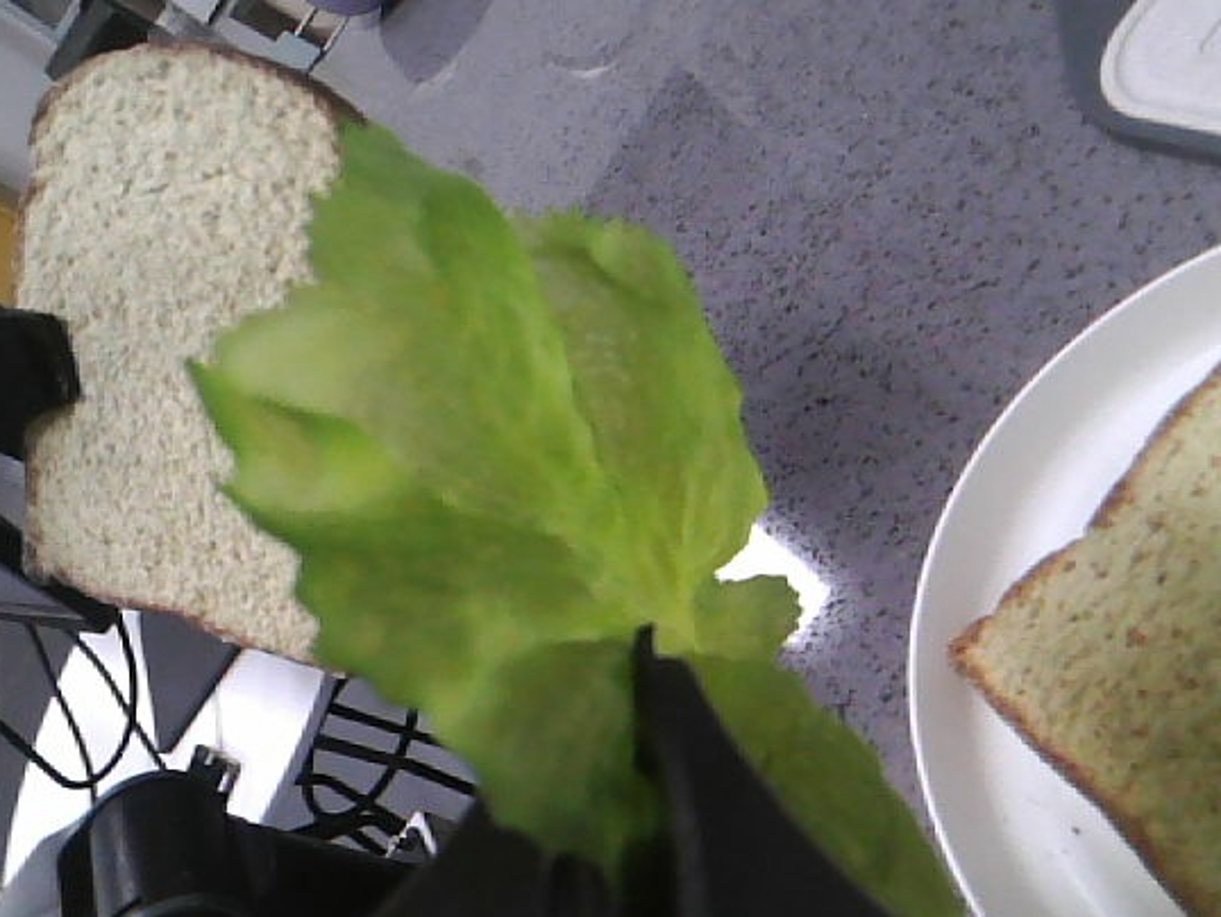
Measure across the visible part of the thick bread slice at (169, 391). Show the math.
True size ≈ 13.6 cm
Edges: (157, 608), (189, 48)
Size in pixels = √((189 − 157)² + (608 − 48)²) = 561 px
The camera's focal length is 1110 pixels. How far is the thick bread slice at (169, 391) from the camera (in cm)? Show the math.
Distance = focal length × true size ÷ size in pixels = 1110 × 13.6 ÷ 561 = 26.9 cm
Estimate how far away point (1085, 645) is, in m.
0.229
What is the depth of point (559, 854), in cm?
7.9
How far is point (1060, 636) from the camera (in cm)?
23.4
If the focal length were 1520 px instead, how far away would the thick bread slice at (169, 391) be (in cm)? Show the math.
Distance = focal length × true size ÷ size in pixels = 1520 × 13.6 ÷ 561 = 36.8 cm
